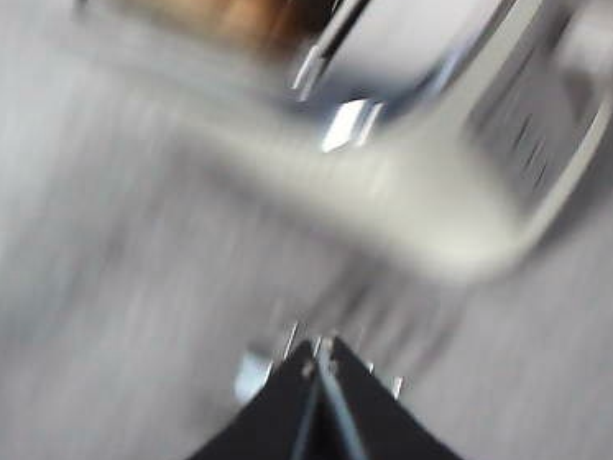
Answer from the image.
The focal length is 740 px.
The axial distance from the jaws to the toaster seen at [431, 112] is 0.150 m.
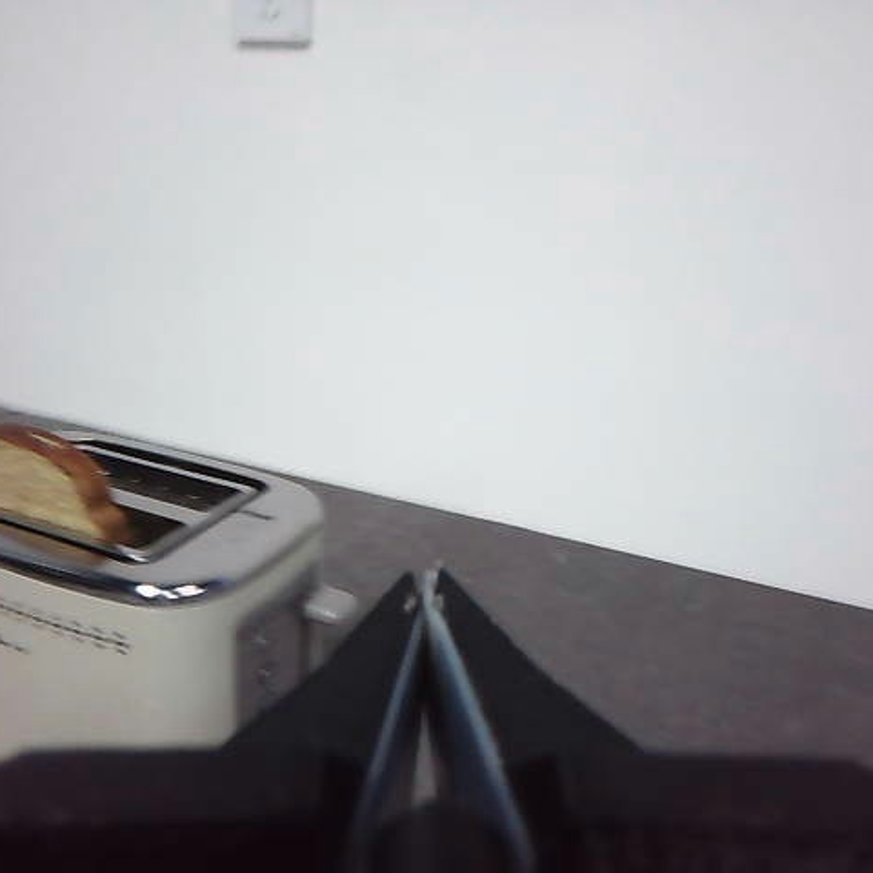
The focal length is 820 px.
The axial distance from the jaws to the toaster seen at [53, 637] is 0.265 m.
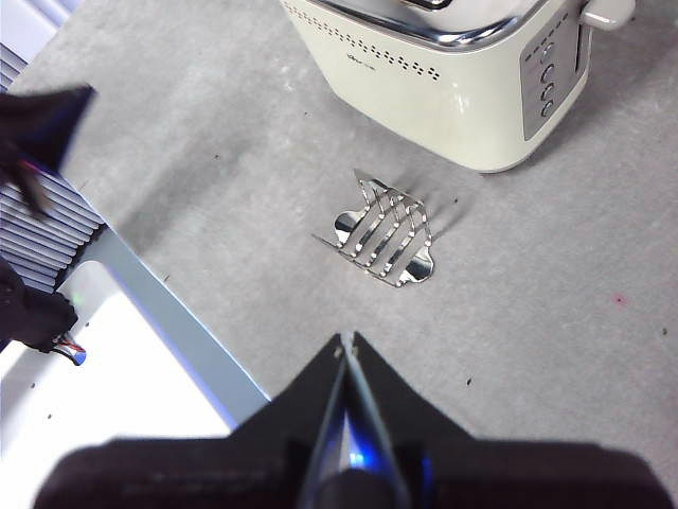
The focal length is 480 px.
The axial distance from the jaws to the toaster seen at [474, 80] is 0.230 m.
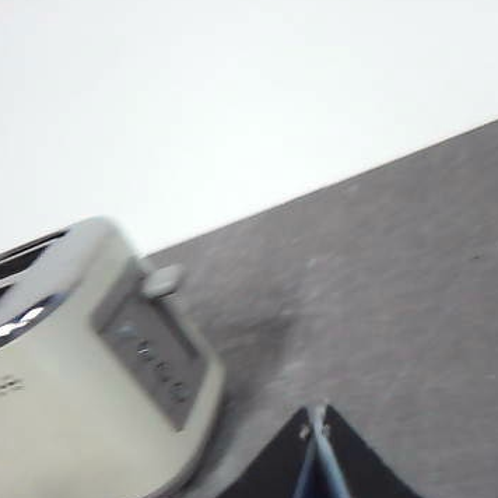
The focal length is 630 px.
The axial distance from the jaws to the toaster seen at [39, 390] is 0.239 m.
